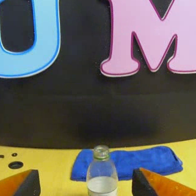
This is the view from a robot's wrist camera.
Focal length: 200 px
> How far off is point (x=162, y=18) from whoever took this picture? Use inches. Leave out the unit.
18.4
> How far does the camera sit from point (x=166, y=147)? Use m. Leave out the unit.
0.606
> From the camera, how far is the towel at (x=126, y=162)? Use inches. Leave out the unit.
20.7
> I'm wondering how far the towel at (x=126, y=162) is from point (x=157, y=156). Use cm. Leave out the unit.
10.0
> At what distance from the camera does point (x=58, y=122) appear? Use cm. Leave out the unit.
56.1
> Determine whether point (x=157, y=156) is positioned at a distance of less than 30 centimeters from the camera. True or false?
False
